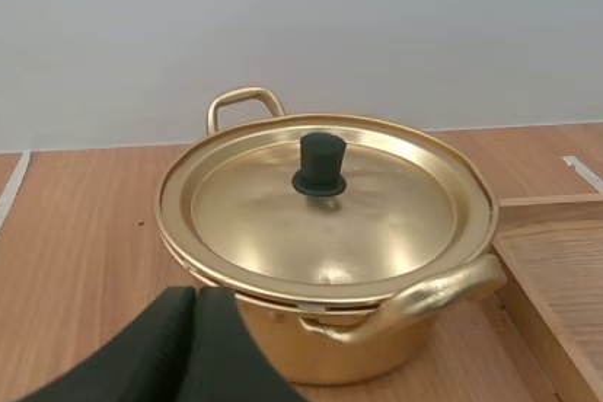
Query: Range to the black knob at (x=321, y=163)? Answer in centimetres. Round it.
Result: 27 cm
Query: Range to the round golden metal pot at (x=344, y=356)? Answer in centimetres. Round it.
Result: 25 cm
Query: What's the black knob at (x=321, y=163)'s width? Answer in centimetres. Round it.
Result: 2 cm
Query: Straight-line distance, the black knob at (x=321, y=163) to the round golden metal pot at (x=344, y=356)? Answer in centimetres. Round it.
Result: 9 cm
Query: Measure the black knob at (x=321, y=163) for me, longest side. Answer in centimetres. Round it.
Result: 3 cm
